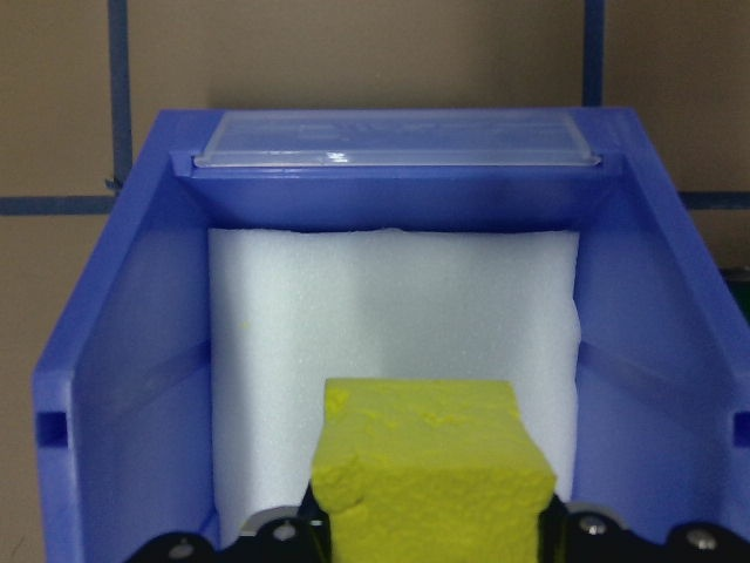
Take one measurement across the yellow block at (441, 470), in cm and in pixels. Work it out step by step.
True size: about 5.7 cm
Edges: (313, 470), (551, 470)
Apparent size = 551 - 313 = 238 px
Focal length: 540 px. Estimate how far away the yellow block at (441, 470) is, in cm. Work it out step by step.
Distance from the camera = focal length * true size / apparent size = 540 * 5.7 / 238 = 12.9 cm
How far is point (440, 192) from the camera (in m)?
0.228
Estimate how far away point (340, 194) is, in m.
0.229
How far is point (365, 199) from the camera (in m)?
0.233
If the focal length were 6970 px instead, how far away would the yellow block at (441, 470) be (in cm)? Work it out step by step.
Distance from the camera = focal length * true size / apparent size = 6970 * 5.7 / 238 = 166.9 cm
